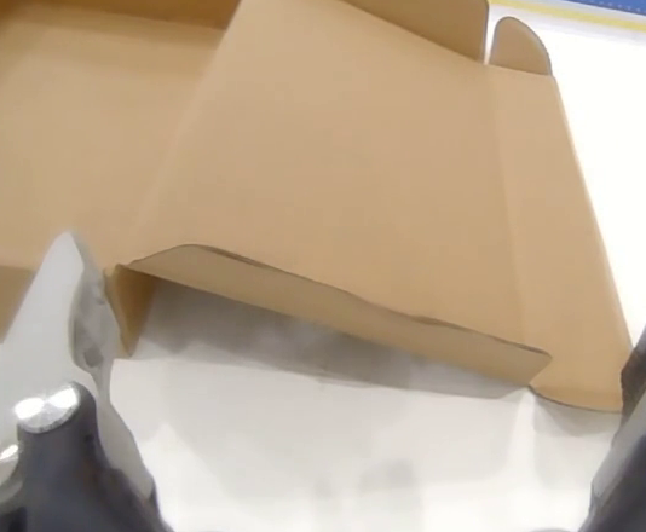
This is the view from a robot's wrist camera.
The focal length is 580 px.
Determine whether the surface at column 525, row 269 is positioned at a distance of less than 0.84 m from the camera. Yes
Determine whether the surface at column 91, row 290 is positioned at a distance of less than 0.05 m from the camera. No
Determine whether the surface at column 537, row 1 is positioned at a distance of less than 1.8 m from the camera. No
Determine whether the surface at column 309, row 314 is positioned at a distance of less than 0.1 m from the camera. No
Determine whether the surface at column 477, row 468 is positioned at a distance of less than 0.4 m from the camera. Yes
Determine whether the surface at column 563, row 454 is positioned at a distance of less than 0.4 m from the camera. Yes
